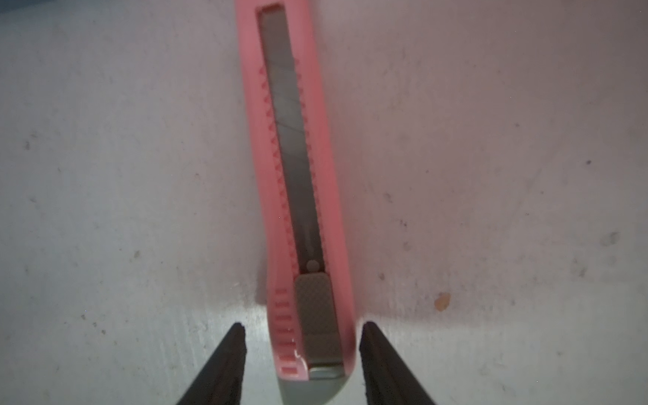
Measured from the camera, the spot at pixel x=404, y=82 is 9.3 cm away.
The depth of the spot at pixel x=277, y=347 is 9.3 cm.
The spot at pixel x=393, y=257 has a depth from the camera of 10.7 cm.
